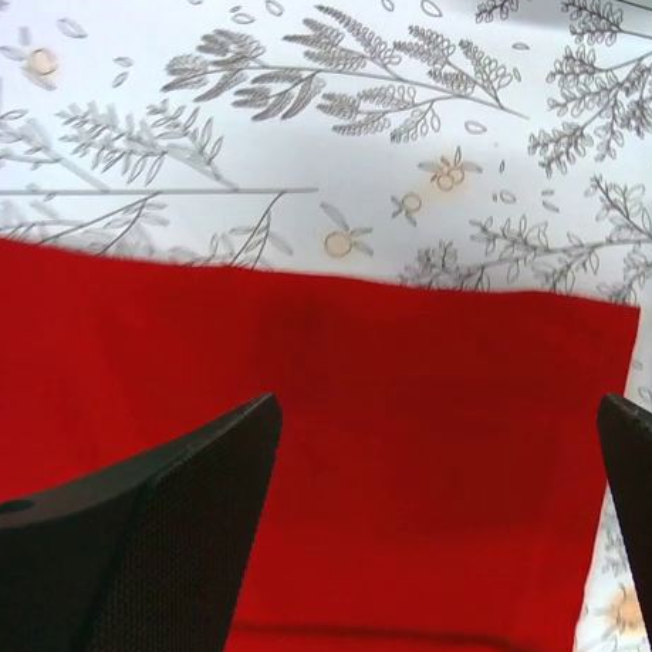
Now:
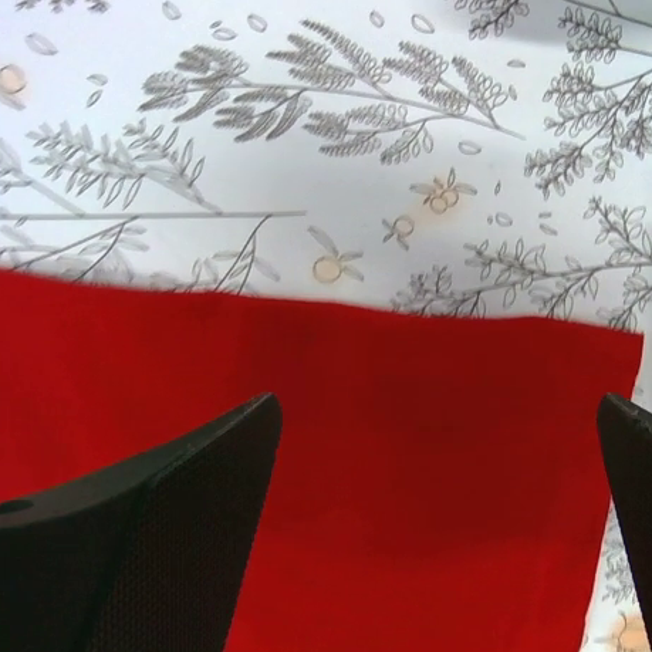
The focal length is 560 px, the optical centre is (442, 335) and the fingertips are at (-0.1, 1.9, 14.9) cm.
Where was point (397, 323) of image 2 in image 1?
[404, 297]
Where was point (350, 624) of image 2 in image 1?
[355, 594]
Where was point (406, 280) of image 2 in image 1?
[414, 255]
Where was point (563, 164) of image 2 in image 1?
[565, 143]
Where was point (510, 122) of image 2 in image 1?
[515, 103]
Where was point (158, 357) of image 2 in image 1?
[176, 328]
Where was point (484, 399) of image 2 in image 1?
[488, 371]
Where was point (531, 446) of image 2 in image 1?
[532, 420]
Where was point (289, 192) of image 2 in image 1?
[302, 169]
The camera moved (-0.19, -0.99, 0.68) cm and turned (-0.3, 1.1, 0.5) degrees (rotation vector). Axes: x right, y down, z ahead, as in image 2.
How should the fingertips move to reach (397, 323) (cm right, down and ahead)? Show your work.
Same point in image 1: (404, 297)
Lens distortion: small
Corrected for the turn = (404, 297) rotated by (0.3, -1.1, -0.5) degrees = (393, 294)
Parallax in y = 294 - 323 = -29 px
Pixels from centre = 294 - 335 = -41 px
Depth = (focal length * move down - pixels from centre * move ahead) / parallax = (560 * (-0.99) - (-41) * 0.68) / (-29) = (-554.4 - (-27.88)) / (-29) = -526.52 / (-29) = 18.2 cm
Right of the camera = (x - centre x) * depth / focal length = (397 - 442) * 18.2 / 560 = -1.5 cm
Down from the camera = (y - centre y) * depth / focal length = (323 - 335) * 18.2 / 560 = -0.4 cm
Offset = (right, down, depth) - fingertips = (-1.5, -0.4, 18.2) - (-0.1, 1.9, 14.9) = (-1.4, -2.3, 3.3) cm
Is that point where the fingertips would close? no
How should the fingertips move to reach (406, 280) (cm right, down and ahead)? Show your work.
Same point in image 1: (414, 255)
Lens distortion: small
Corrected for the turn = (414, 255) rotated by (0.3, -1.1, -0.5) degrees = (402, 252)
Parallax in y = 252 - 280 = -28 px
Pixels from centre = 252 - 335 = -83 px
Depth = (focal length * move down - pixels from centre * move ahead) / parallax = (560 * (-0.99) - (-83) * 0.68) / (-28) = (-554.4 - (-56.44)) / (-28) = -497.96 / (-28) = 17.8 cm
Right of the camera = (x - centre x) * depth / focal length = (406 - 442) * 17.8 / 560 = -1.1 cm
Down from the camera = (y - centre y) * depth / focal length = (280 - 335) * 17.8 / 560 = -1.7 cm
Offset = (right, down, depth) - fingertips = (-1.1, -1.7, 17.8) - (-0.1, 1.9, 14.9) = (-1.0, -3.6, 2.9) cm
Is that point where the fingertips would close? no
